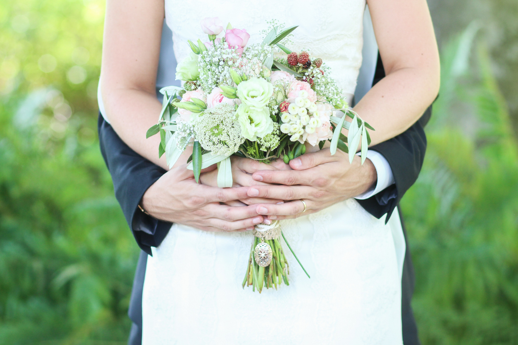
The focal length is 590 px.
Camera-wise, the bouquet stem bundle or the wedding bouquet, which is closer?
The wedding bouquet is nearer the lens.
Can you estimate how wide the bouquet stem bundle actually is, in cm?
Approximately 7.0cm.
At what distance from the camera does the white dress shirt cuff appear, in cm?
Approximately 92.3cm.
